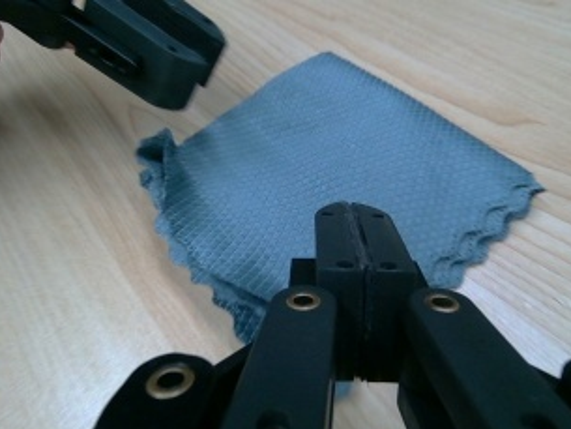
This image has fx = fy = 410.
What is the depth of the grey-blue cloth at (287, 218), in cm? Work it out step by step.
Real size ≈ 12.6 cm
Endpoints: (188, 267), (462, 133)
Apparent size = sqrt((462 - 188)^2 + (267 - 133)^2) = 305 px
Distance = focal length * real size / apparent size = 410 * 12.6 / 305 = 16.9 cm
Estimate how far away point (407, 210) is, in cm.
15.6
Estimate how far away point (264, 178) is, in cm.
17.1
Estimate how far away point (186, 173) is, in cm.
17.5
